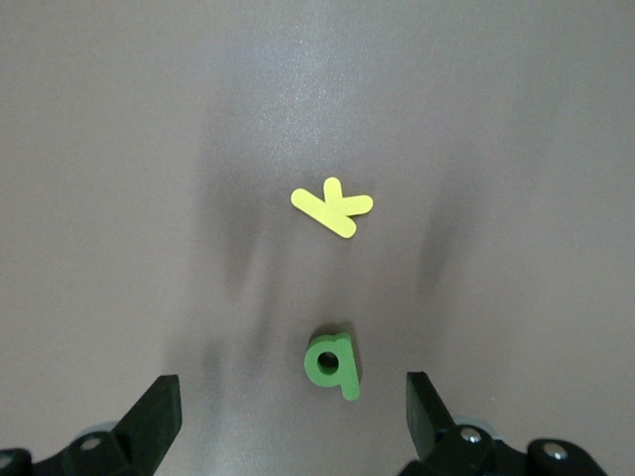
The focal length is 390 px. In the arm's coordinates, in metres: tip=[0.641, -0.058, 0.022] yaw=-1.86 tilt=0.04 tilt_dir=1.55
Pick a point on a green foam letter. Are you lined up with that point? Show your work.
Green foam letter: at (329, 359)
Spot straight below the gripper: (299, 352)
Error right in the picture ≈ 0.016 m
Error up in the picture ≈ -0.004 m
Picture right, in the arm's axes = (cos(yaw), sin(yaw)) = (cos(-1.86), sin(-1.86)) = (-0.285, -0.958)
Picture up, in the arm's axes = (-sin(yaw), cos(yaw)) = (0.958, -0.285)
Move = error right × picture right + error up × picture up = 0.016 × (-0.285, -0.958) + (-0.004) × (0.958, -0.285) = (-0.008, -0.014) m
Goal = tip + move = (0.641, -0.058) + (-0.008, -0.014) = (0.633, -0.072) m
Length of the move = √((-0.008)² + (-0.014)²) = 0.016 m
Lined up (within 0.02 m)? 0.016 < 0.02, so yes
